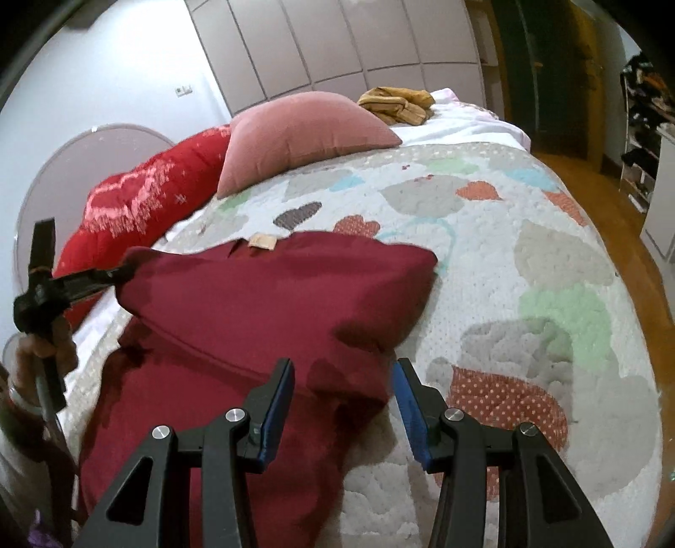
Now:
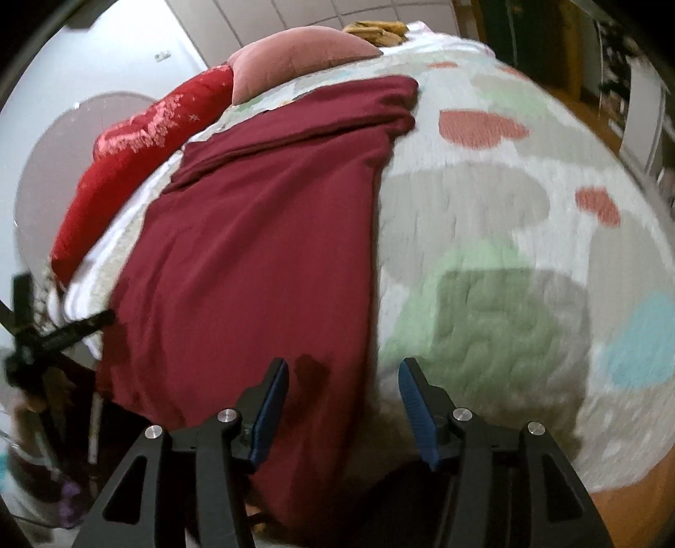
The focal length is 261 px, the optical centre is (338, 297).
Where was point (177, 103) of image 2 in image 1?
[166, 176]
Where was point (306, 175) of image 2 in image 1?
hidden
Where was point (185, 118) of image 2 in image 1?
[171, 199]
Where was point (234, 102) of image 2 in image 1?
[219, 195]
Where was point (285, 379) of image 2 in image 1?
on the gripper
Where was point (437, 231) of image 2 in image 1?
out of view
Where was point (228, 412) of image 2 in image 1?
on the gripper
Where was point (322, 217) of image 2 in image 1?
out of view
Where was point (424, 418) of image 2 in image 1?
on the gripper
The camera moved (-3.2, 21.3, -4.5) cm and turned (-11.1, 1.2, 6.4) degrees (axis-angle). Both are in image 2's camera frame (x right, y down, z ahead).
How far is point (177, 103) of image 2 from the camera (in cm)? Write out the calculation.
Same point in image 1: (166, 176)
Lens distortion: too large to triangulate
Depth by eye: about 50.1 cm
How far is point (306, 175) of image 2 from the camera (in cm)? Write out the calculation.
Same point in image 1: hidden, so can't triangulate
Depth by eye: about 19.4 cm
